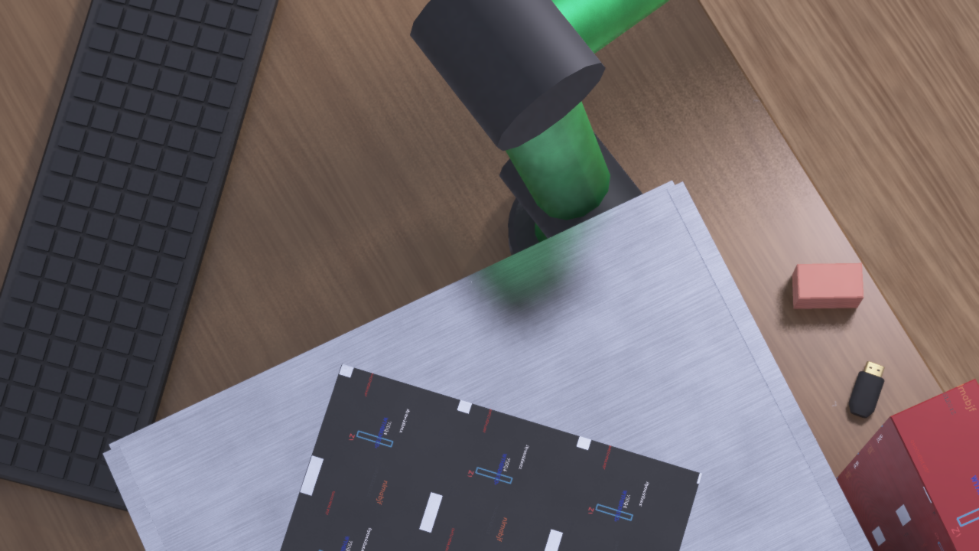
straight-line distance the surface at (12,391) to the surface at (121,187): 0.5 ft
camera-to-block near (827,285) distance: 5.4 ft
the keyboard near (118,231) depth estimate: 5.5 ft
farther of the surface at (687,291) and the surface at (610,68): the surface at (610,68)
estimated depth of the surface at (12,391): 5.4 ft
distance camera to the plug near (866,390): 5.4 ft
depth of the surface at (151,476): 4.5 ft
